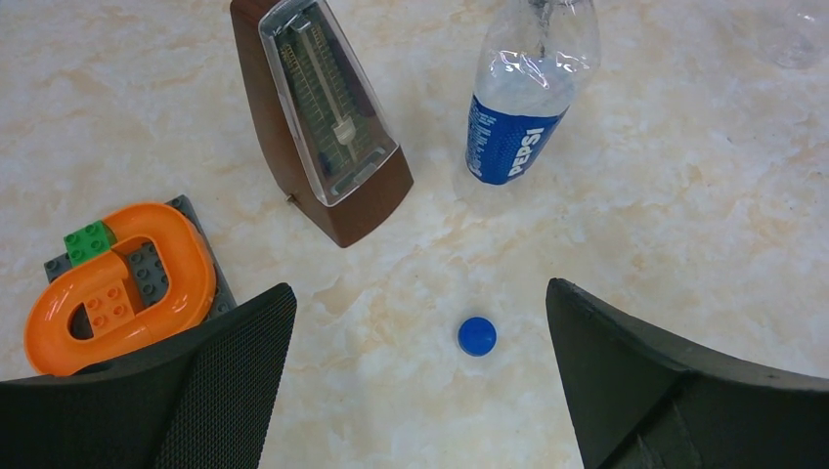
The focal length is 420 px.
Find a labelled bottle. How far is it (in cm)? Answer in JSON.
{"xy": [540, 59], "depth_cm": 22.0}
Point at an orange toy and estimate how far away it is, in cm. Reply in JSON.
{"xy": [96, 285], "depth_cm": 33.5}
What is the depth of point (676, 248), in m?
0.370
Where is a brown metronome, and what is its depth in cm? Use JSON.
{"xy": [332, 151], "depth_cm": 28.7}
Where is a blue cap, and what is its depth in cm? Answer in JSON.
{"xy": [476, 332], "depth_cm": 33.3}
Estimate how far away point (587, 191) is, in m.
0.392
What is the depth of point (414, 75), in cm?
44.4
